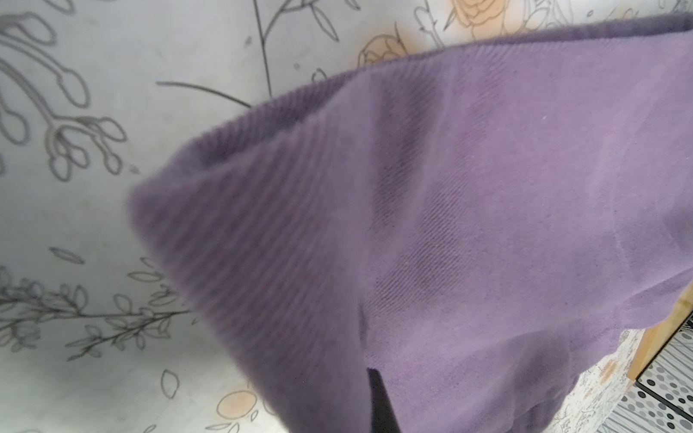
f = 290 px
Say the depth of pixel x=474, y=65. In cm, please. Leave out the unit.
8.5
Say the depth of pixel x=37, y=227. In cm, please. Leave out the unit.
5.5
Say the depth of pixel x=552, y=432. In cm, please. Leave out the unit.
36.9
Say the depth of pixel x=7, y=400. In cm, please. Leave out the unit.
6.3
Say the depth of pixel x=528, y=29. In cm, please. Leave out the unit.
9.9
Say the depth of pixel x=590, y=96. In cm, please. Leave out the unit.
11.1
